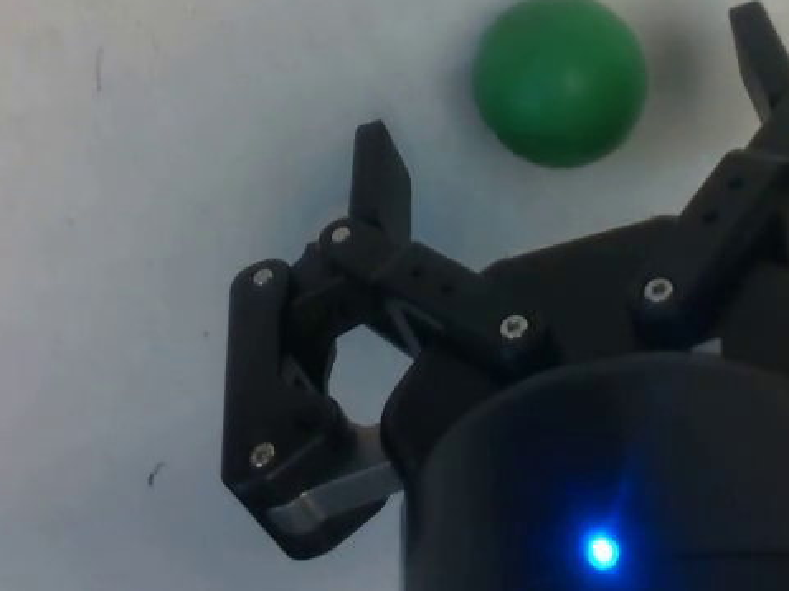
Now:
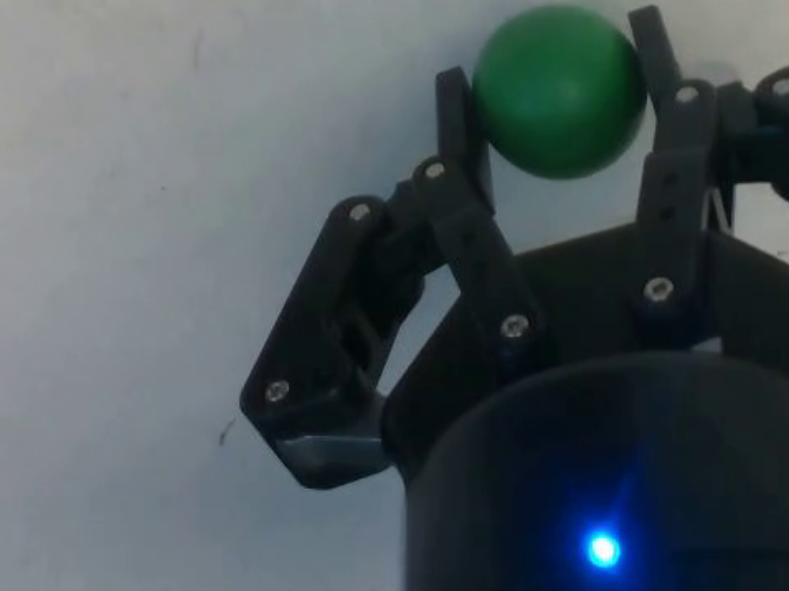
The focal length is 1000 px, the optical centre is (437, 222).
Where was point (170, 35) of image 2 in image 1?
[69, 53]
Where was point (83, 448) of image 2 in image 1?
[3, 496]
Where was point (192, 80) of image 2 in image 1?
[96, 101]
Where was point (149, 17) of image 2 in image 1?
[43, 33]
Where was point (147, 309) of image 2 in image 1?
[63, 349]
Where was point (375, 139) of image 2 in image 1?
[306, 160]
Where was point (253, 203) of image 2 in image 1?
[174, 233]
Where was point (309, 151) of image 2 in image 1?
[233, 174]
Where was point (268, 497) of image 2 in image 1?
[208, 538]
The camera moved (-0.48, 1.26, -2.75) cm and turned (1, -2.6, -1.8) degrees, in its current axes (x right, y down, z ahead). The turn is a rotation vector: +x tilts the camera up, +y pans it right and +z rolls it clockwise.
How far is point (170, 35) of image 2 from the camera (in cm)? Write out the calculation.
Match in image 1: (69, 53)
Lens distortion: small
Corrected for the turn = (69, 53) rotated by (-1, 2.6, 1.8) degrees = (126, 63)
Disparity in x = 126 − 170 = -44 px
Pixels from centre = 126 − 437 = -311 px
Depth = (focal length × move right − pixels from centre × move ahead) ÷ disparity = (1000 × (-0.48) − (-311) × (-2.75)) ÷ (-44) = (-480 − 855.25) ÷ (-44) = -1335.25 ÷ (-44) = 30.3 cm
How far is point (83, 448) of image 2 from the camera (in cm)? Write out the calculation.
Match in image 1: (3, 496)
Lens distortion: small
Corrected for the turn = (3, 496) rotated by (-1, 2.6, 1.8) degrees = (46, 497)
Disparity in y = 497 − 448 = 49 px
Pixels from centre = 497 − 222 = 275 px
Depth = (focal length × move down − pixels from centre × move ahead) ÷ disparity = (1000 × 1.26 − 275 × (-2.75)) ÷ 49 = (1260 − (-756.25)) ÷ 49 = 2016.25 ÷ 49 = 41.1 cm
